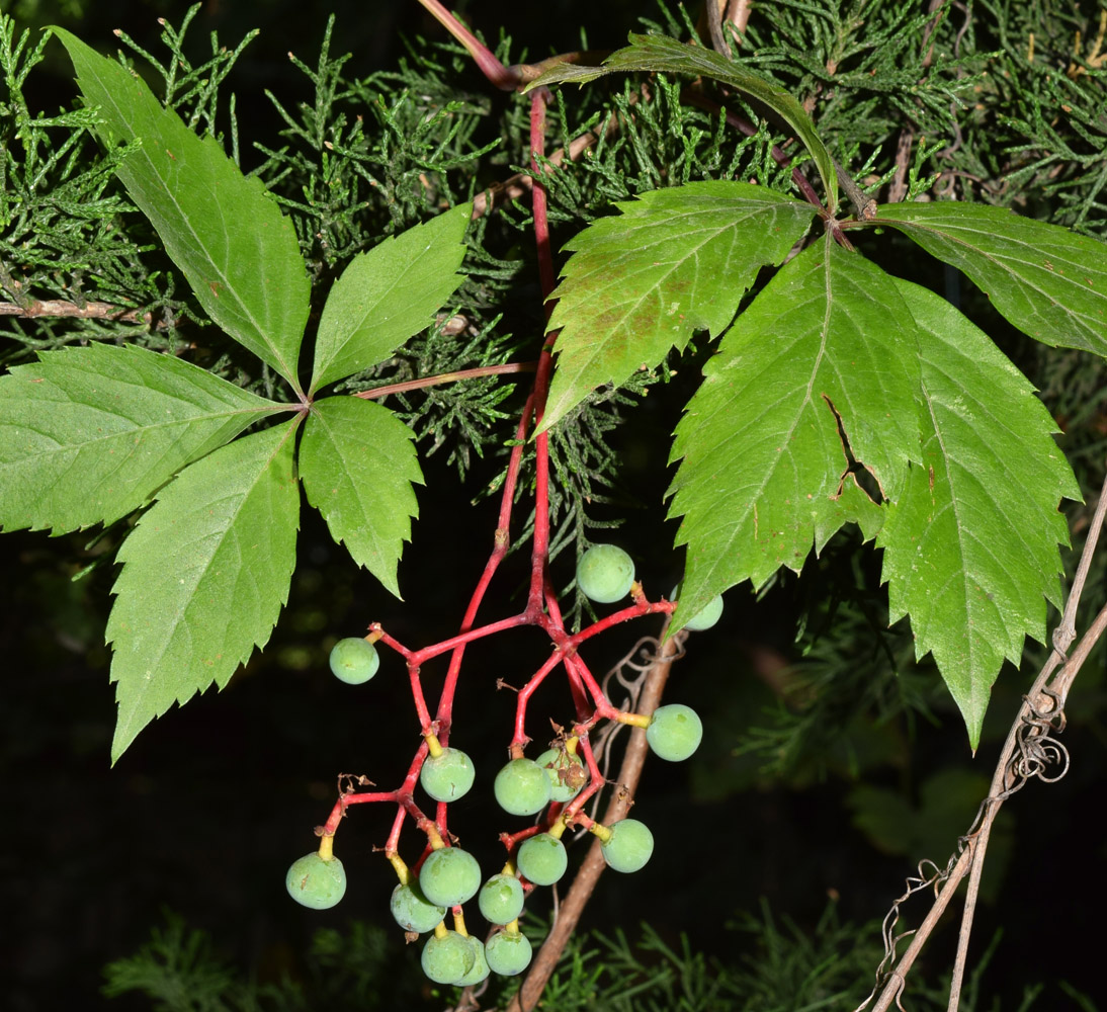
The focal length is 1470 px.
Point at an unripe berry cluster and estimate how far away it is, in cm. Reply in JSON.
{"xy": [513, 794], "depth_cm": 17.8}
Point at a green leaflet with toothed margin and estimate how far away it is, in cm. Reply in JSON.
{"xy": [973, 508], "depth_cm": 18.0}
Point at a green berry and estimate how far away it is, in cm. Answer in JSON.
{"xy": [316, 881], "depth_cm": 19.1}
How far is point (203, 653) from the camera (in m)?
0.183
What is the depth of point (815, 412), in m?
0.175
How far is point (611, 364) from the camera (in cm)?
17.4
